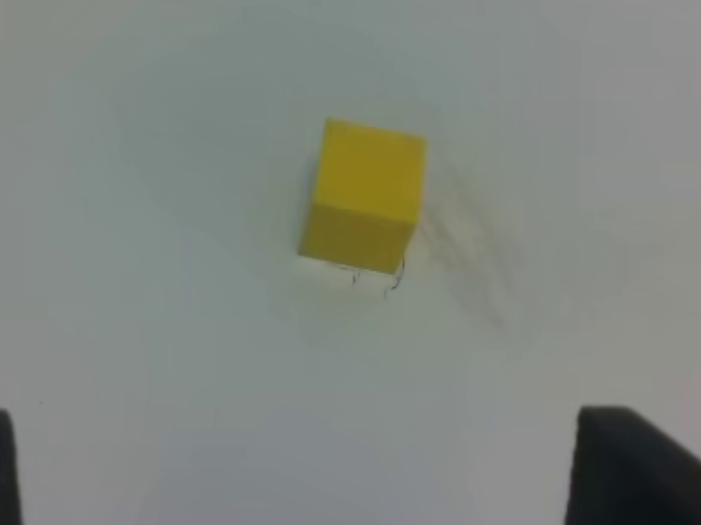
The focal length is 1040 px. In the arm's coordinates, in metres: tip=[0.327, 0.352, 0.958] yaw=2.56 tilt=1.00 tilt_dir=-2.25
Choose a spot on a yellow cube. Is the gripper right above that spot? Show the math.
Yellow cube: at (364, 211)
Going straight down, the gripper lands: below the picture
Error right in the picture ~ 0.056 m
Error up in the picture ~ 0.150 m
Picture right, in the arm's axes = (cos(yaw), sin(yaw)) = (cos(2.56), sin(2.56)) = (-0.836, 0.549)
Picture up, in the arm's axes = (-sin(yaw), cos(yaw)) = (-0.549, -0.836)
Move = error right * picture right + error up * picture up = 0.056 * (-0.836, 0.549) + 0.150 * (-0.549, -0.836) = (-0.129, -0.095) m
New position = tip + move = (0.327, 0.352) + (-0.129, -0.095) = (0.198, 0.257) m
Distance to move = sqrt((-0.129)**2 + (-0.095)**2) = 0.160 m
Lined up (within 0.02 m)? 0.160 >= 0.02, so no
